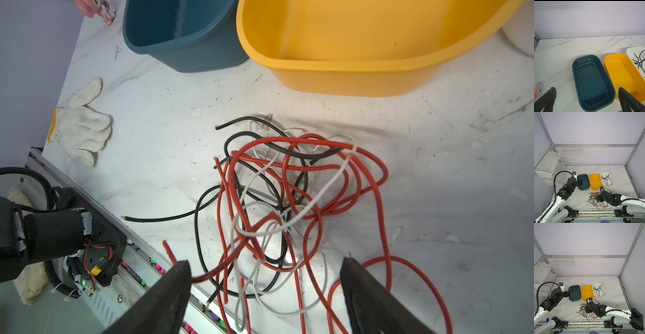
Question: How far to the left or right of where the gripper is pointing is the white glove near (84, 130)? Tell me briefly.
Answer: Roughly 30.6 cm left.

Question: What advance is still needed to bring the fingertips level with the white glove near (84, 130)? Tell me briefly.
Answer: Around 25.2 cm to go.

